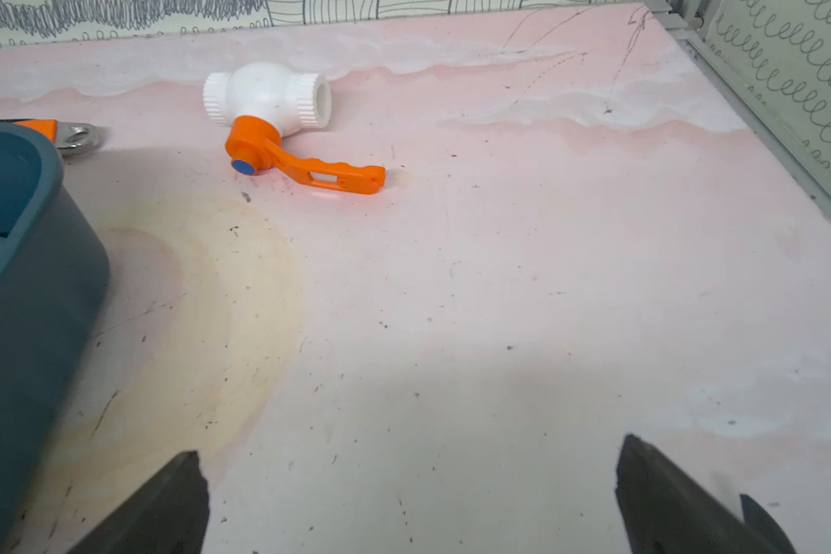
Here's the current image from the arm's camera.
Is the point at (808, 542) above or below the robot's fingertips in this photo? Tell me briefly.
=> The point at (808, 542) appears below the robot's fingertips in the photo.
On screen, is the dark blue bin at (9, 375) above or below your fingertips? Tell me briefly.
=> In the picture, the dark blue bin at (9, 375) is above the fingertips.
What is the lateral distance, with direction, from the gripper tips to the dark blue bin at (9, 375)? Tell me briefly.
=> Something like 0.132 m left.
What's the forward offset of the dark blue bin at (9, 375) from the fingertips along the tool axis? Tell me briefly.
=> Still 0.043 m.
